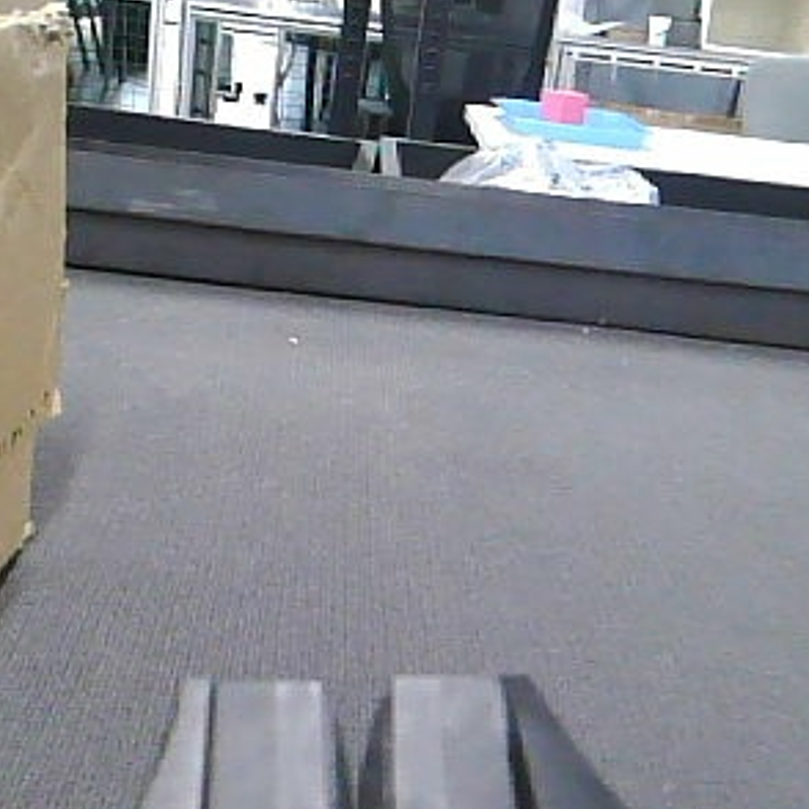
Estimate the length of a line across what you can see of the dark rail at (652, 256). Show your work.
Physical size: about 8.0 cm
Edge pixels: (644, 327), (658, 207)
Size in pixels = sqrt((658 - 644)^2 + (327 - 207)^2) = 121 px
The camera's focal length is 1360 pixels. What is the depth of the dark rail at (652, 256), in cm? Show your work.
Depth = focal length * physical size / size in pixels = 1360 * 8.0 / 121 = 89.9 cm
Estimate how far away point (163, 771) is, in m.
0.099
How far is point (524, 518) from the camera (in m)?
0.590
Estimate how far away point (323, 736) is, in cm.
10.0
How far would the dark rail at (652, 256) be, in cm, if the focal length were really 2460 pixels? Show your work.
Depth = focal length * physical size / size in pixels = 2460 * 8.0 / 121 = 162.6 cm
